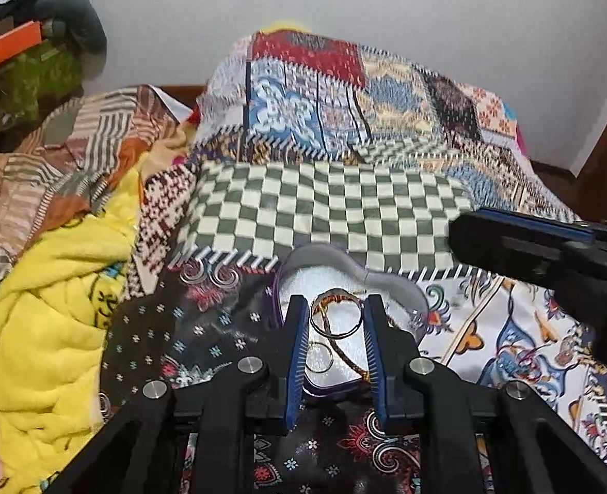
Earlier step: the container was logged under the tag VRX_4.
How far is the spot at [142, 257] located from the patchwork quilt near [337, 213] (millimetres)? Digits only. 179
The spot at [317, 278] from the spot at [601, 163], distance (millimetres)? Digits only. 2313
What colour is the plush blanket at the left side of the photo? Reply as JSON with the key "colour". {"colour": "yellow"}
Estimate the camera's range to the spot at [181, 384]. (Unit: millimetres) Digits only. 173
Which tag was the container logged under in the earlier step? The tag VRX_4.
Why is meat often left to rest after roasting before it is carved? Resting lets the juices settle back through the meat so that less runs out when it is cut.
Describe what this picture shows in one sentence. A gripper with dark fingers holds a ring above a small container on a patterned cloth, with other fabrics bunched up to the left.
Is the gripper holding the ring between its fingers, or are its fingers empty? The gripper is holding the ring between its fingers.
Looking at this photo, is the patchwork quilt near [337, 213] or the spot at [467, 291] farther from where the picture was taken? patchwork quilt near [337, 213]
